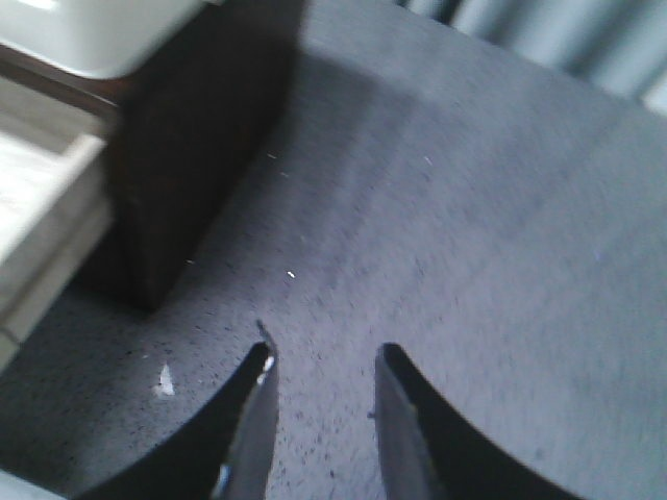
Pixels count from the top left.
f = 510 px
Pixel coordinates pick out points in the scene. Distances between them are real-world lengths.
Input: How far is the spot at 294,425 located from the spot at 133,24?
Output: 26.7 cm.
Input: Please tell me the depth of the spot at 48,355 as seen from the camera.
Output: 34.8 cm.
Input: Report the depth value at the spot at 294,425.
Output: 35.7 cm.
